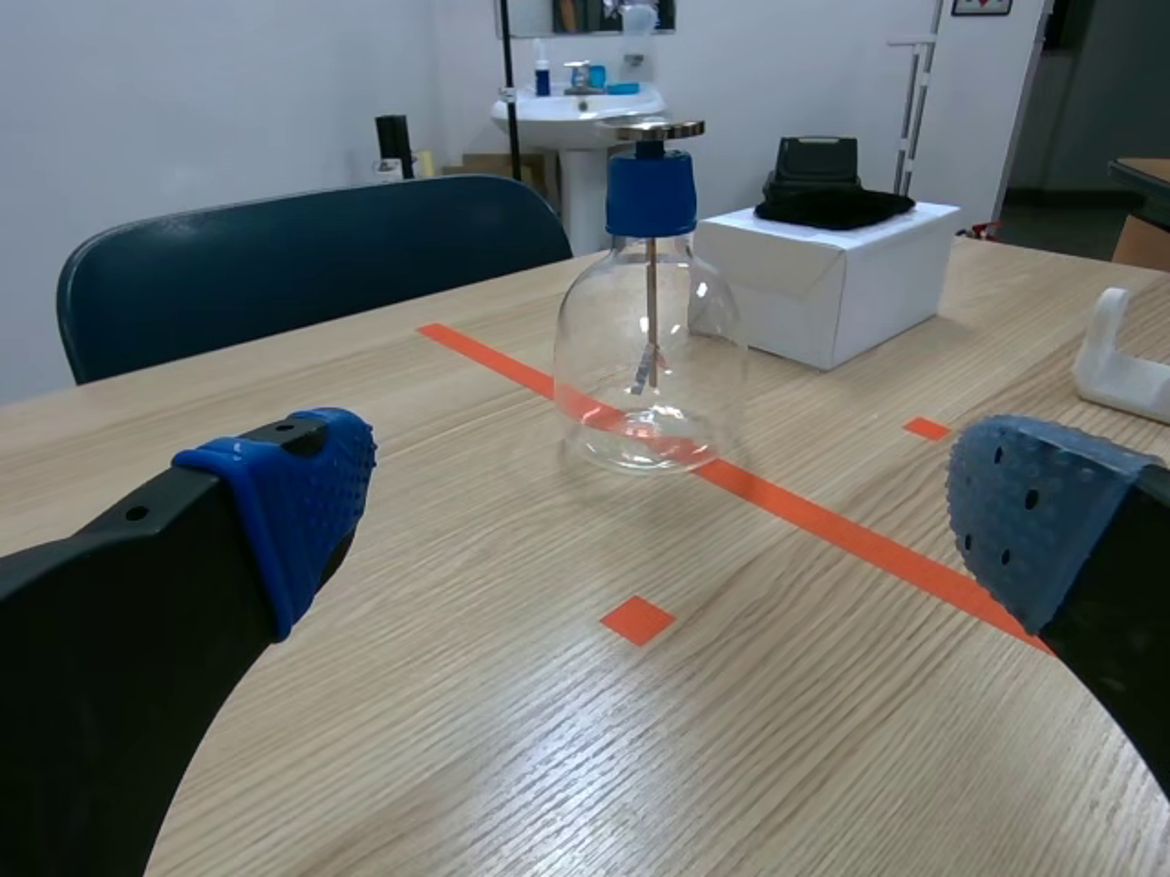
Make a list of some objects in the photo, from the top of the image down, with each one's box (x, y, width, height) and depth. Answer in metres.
- blue bottle: [534, 40, 18, 57]; 2.394 m
- silver faucet: [565, 60, 40, 35]; 2.411 m
- white sink: [492, 84, 173, 172]; 2.234 m
- black device: [375, 115, 40, 64]; 1.757 m
- black device: [764, 137, 97, 64]; 2.328 m
- clear glass bottle: [554, 143, 194, 330]; 0.308 m
- dark blue chair: [57, 175, 515, 209]; 0.537 m
- black cloth: [757, 188, 159, 42]; 0.469 m
- white box: [695, 203, 265, 166]; 0.431 m
- white plastic hook: [1073, 289, 97, 135]; 0.398 m

